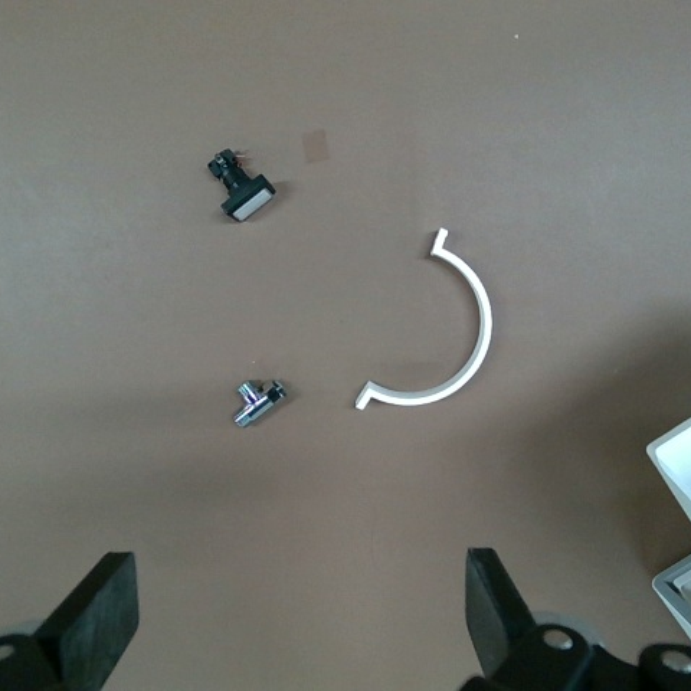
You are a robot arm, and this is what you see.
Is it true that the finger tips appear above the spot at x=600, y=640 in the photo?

yes

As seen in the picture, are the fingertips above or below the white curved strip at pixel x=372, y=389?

below

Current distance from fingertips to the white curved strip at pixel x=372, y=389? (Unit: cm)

39.8 centimetres

